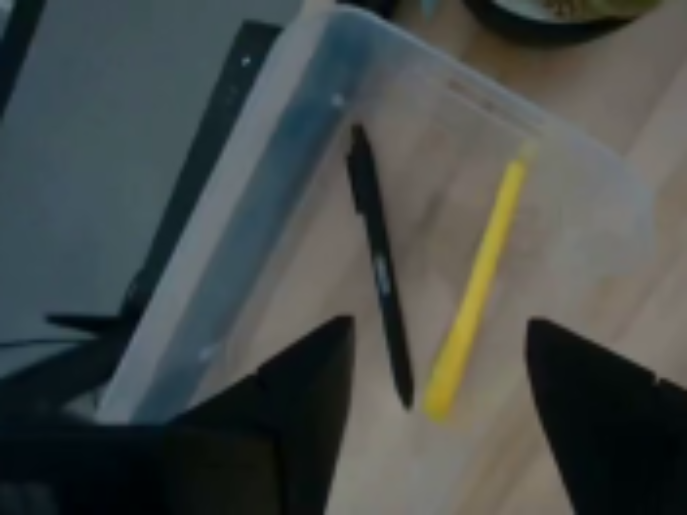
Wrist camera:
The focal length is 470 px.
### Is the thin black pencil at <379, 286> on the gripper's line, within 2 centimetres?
No.

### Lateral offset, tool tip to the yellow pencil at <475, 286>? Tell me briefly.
Estimate: 2.3 centimetres to the right.

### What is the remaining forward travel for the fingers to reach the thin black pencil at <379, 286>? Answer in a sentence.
It's 11.8 centimetres.

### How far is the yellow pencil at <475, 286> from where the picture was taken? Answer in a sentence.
It's 22.3 centimetres away.

